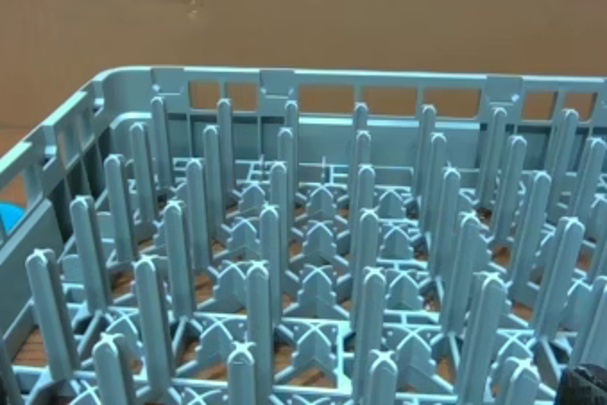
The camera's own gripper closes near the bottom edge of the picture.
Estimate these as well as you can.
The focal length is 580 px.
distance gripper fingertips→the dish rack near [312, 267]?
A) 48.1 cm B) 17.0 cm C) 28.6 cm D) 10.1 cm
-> C)
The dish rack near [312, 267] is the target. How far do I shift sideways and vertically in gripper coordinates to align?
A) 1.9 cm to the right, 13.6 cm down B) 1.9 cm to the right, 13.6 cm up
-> A)
